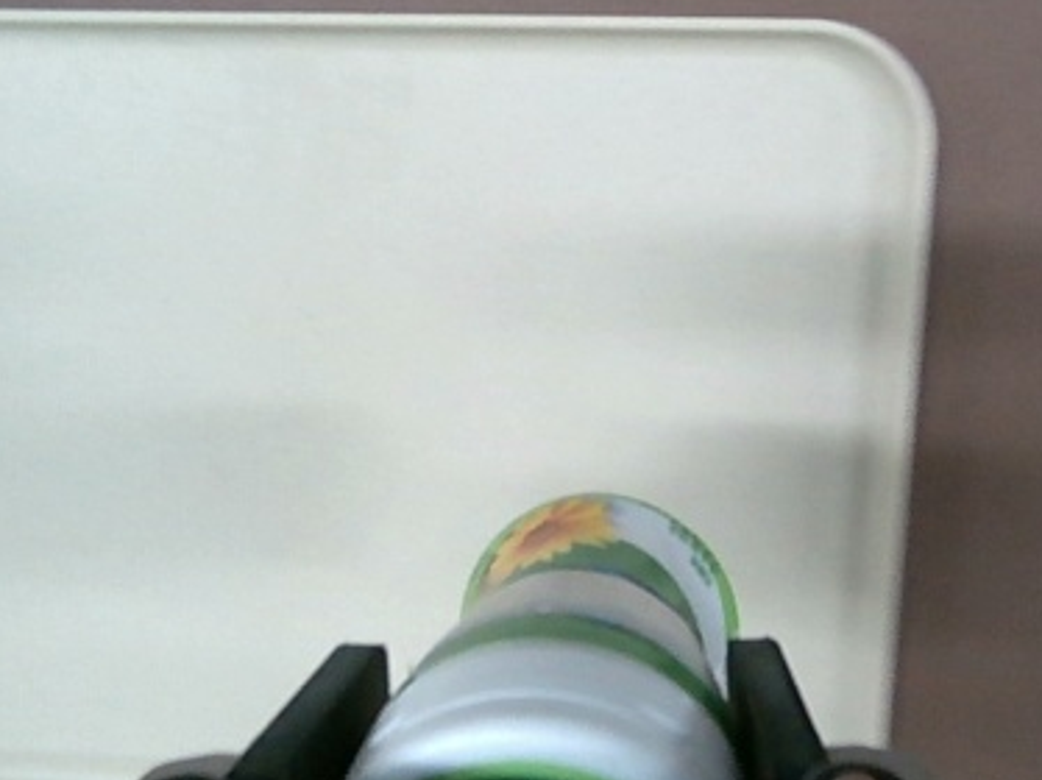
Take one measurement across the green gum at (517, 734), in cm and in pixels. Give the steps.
True span ≈ 4.3 cm
Edge pixels: (369, 734), (731, 734)
Span in pixels = 731 - 369 = 362 px
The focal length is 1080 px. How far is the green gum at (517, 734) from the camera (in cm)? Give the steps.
Distance = focal length × true span / span in pixels = 1080 × 4.3 / 362 = 12.8 cm
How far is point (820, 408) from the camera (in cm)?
32.5
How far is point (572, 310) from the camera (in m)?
0.32
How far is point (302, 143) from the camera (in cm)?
31.9
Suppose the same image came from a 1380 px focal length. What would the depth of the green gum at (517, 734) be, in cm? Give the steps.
Distance = focal length × true span / span in pixels = 1380 × 4.3 / 362 = 16.4 cm
